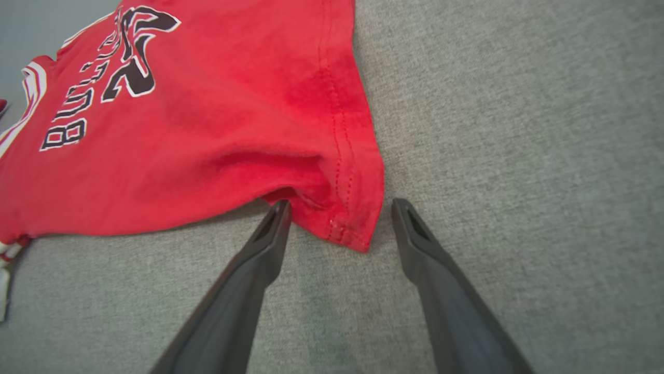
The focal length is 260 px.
Quick check: how far is the point at (579, 187) from the point at (347, 77) in centimetres?
The distance separating the point at (579, 187) and the point at (347, 77) is roughly 9.6 cm.
The point at (579, 187) is how far from the camera in centimetres?
The camera sees the point at (579, 187) at a depth of 8.1 cm.
What's the depth of the point at (368, 219) in this frame in centimetres?
The camera depth at the point at (368, 219) is 9.7 cm.
Of the two, the point at (377, 66) and the point at (125, 154), which is closest to the camera?
Comparing the point at (377, 66) with the point at (125, 154), the nearer to the camera is the point at (377, 66).
